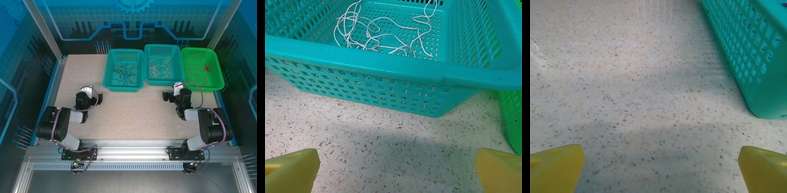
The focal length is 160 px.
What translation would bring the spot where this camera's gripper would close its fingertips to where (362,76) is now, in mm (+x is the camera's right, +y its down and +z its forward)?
(-26, -51, 27)

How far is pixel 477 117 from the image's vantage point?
0.625 ft

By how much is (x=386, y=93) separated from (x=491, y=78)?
86mm

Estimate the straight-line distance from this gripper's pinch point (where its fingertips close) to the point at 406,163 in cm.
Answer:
7.2

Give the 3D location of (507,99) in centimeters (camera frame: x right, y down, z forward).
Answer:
(13.4, 0.2, 18.3)

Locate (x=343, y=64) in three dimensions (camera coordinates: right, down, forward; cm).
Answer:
(-2.9, -1.9, 8.9)

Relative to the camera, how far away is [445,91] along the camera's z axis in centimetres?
11.7

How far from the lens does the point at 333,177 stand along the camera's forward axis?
147 millimetres

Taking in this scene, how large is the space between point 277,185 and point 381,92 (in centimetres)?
9.7

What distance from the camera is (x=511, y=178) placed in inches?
2.60

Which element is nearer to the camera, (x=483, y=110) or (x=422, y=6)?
(x=483, y=110)

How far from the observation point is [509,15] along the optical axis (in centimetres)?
12.5

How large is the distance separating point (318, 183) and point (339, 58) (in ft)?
0.398

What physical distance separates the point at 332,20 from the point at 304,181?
0.812 ft

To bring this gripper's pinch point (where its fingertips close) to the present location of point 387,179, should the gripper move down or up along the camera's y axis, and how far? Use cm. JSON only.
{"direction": "down", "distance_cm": 4.2}

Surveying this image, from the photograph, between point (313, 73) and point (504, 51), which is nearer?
point (504, 51)

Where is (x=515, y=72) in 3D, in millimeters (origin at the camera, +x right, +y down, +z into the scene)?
(65, -14, 83)

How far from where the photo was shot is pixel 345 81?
0.139m

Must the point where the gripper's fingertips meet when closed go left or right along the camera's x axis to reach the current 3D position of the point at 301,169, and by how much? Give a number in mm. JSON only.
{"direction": "left", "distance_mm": 48}

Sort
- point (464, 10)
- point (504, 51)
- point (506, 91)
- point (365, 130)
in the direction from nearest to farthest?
point (506, 91) → point (504, 51) → point (365, 130) → point (464, 10)

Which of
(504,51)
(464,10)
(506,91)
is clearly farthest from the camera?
(464,10)

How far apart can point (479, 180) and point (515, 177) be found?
0.333 feet

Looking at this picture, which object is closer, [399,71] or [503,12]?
[399,71]

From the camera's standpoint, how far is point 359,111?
0.631 feet

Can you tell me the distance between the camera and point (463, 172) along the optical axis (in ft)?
0.501

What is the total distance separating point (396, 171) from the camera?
15.2cm
